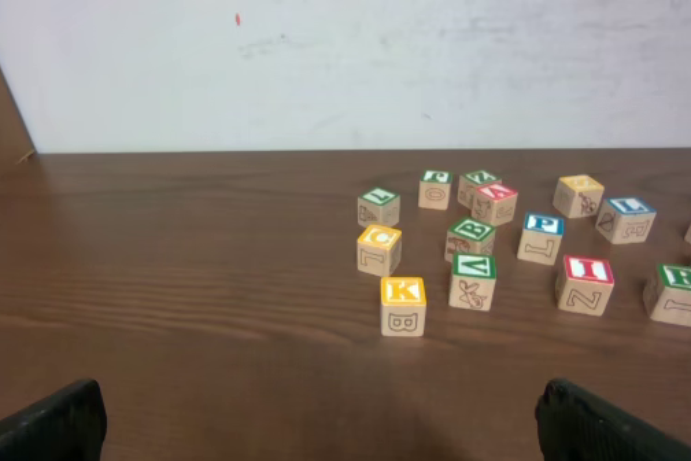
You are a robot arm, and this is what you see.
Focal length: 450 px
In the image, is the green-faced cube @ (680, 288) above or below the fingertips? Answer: Above
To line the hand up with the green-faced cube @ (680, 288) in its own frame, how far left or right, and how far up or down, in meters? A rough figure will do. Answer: Right 0.24 meters; down 0.08 meters
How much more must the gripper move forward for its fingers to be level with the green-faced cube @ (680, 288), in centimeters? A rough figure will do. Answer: About 18 centimeters
